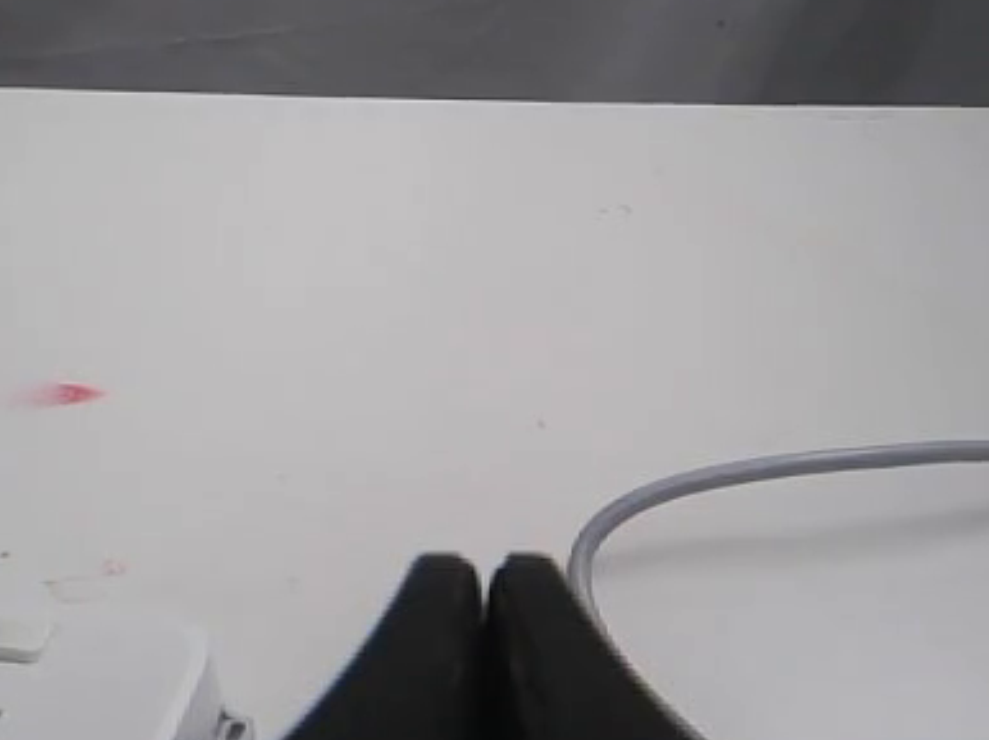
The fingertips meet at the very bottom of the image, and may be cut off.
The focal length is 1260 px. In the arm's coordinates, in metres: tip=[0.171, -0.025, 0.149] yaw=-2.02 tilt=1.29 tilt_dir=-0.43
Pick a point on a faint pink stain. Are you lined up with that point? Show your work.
Faint pink stain: at (49, 395)
Where the gripper would land if lowered straight down: below the picture
Offset right in the picture ≈ -0.159 m
Offset up in the picture ≈ 0.290 m
Picture right, in the arm's axes = (cos(yaw), sin(yaw)) = (cos(-2.02), sin(-2.02)) = (-0.434, -0.901)
Picture up, in the arm's axes = (-sin(yaw), cos(yaw)) = (0.901, -0.434)
Move = offset right · picture right + offset up · picture up = -0.159 · (-0.434, -0.901) + 0.290 · (0.901, -0.434) = (0.330, 0.017) m
Target = tip + move = (0.171, -0.025) + (0.330, 0.017) = (0.501, -0.008) m
Distance to move = √(0.330² + 0.017²) = 0.330 m
Lined up (within 0.02 m)? 0.330 ≥ 0.02, so no
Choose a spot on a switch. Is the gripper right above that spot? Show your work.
Switch: at (3, 638)
Where the gripper would land if lowered straight down: below the picture
Offset right in the picture ≈ -0.120 m
Offset up in the picture ≈ 0.136 m
Picture right, in the arm's axes = (cos(yaw), sin(yaw)) = (cos(-2.02), sin(-2.02)) = (-0.434, -0.901)
Picture up, in the arm's axes = (-sin(yaw), cos(yaw)) = (0.901, -0.434)
Move = offset right · picture right + offset up · picture up = -0.120 · (-0.434, -0.901) + 0.136 · (0.901, -0.434) = (0.175, 0.049) m
Target = tip + move = (0.171, -0.025) + (0.175, 0.049) = (0.346, 0.024) m
Distance to move = √(0.175² + 0.049²) = 0.182 m
Lined up (within 0.02 m)? 0.182 ≥ 0.02, so no
